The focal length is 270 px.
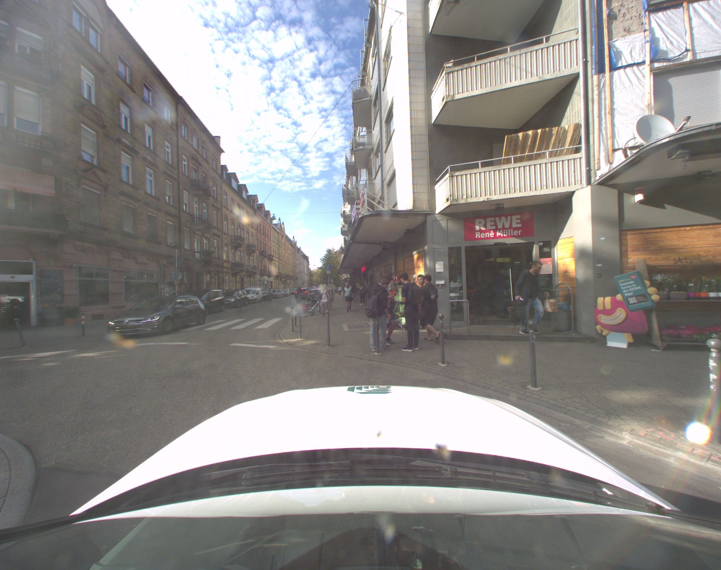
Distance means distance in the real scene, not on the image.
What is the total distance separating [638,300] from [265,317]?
50.5 feet

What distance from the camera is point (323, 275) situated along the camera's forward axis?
77.4 metres

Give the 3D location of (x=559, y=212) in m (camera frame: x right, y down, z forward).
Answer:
(5.07, -1.83, 7.06)

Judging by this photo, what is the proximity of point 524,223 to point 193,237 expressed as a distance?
2839 cm

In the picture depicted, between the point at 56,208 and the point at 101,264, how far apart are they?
3.52m

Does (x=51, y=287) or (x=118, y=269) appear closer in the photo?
(x=51, y=287)

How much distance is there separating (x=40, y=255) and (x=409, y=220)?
693 inches

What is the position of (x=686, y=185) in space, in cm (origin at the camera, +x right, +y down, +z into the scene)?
(663, -199, 558)

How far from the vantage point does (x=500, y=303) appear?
9.19 m

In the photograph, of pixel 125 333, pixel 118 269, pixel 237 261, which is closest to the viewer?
pixel 125 333

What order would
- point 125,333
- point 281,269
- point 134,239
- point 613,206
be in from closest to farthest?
point 613,206
point 125,333
point 134,239
point 281,269

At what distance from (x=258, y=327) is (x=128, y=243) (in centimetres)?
1371

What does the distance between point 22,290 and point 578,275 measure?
89.1 feet

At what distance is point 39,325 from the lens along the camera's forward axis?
12.8 m

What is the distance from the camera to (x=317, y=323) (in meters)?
11.8

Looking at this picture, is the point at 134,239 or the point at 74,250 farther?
the point at 134,239

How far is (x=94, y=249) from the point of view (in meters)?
15.2

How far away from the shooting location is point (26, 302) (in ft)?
47.9

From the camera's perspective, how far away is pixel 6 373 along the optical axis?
5.43 metres

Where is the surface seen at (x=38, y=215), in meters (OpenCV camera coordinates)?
(-15.07, -3.07, 12.44)

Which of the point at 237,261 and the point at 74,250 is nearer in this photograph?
the point at 74,250

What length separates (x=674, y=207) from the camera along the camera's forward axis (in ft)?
18.6

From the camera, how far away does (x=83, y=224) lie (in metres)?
14.5
